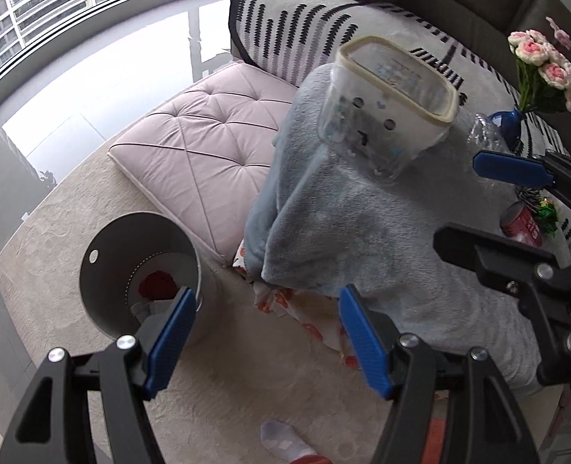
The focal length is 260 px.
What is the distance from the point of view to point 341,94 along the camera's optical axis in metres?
0.254

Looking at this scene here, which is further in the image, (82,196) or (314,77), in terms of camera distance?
(82,196)

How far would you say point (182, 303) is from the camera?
0.100 metres

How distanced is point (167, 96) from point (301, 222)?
93.9cm

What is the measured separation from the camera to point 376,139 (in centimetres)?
27.0

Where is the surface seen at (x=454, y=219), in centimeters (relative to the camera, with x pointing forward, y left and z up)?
(33.2, -25.8, 1.7)

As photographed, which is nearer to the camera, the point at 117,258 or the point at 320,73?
the point at 320,73

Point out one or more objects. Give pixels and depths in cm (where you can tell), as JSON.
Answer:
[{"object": "grey-blanketed table", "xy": [371, 221], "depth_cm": 31.3}, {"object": "clear plastic container", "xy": [388, 107]}, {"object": "pink tufted cushion", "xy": [198, 149], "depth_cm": 67.2}, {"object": "grey round trash bin", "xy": [104, 271], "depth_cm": 41.6}, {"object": "red can", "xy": [522, 225]}]

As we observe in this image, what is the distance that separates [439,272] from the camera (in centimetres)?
29.0

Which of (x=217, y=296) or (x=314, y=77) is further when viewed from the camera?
(x=217, y=296)

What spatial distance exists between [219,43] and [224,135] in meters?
0.955

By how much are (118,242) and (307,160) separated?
1.243ft

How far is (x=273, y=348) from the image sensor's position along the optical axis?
0.599m

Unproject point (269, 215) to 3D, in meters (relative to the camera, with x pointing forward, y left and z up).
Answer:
(0.462, 0.029, 0.029)

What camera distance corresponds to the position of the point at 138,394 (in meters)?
0.057

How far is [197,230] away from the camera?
1.926ft

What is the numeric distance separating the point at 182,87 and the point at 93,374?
1.192 metres

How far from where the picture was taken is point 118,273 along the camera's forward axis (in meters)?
0.480
